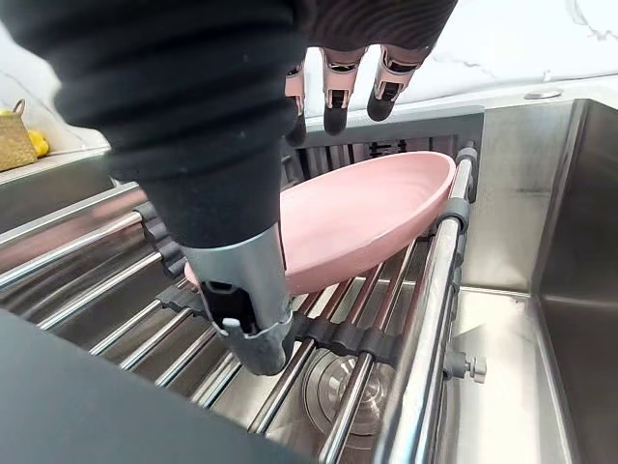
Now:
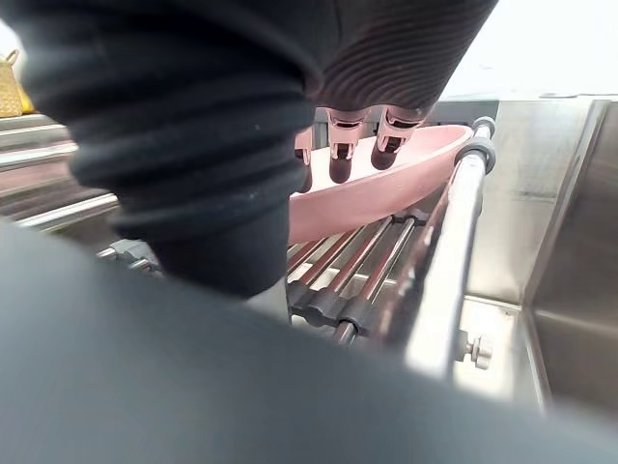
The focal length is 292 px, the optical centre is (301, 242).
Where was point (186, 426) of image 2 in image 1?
out of view
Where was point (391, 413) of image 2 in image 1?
out of view
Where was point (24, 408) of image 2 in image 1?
out of view
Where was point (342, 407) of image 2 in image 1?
out of view
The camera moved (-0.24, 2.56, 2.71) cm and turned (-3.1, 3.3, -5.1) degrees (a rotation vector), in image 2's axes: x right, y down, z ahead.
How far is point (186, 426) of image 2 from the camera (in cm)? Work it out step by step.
Match in image 1: out of view, so can't triangulate
Depth by eye ~ 3.6 cm
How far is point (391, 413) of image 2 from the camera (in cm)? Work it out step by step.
Match in image 1: out of view, so can't triangulate
Depth by eye ~ 3.7 cm
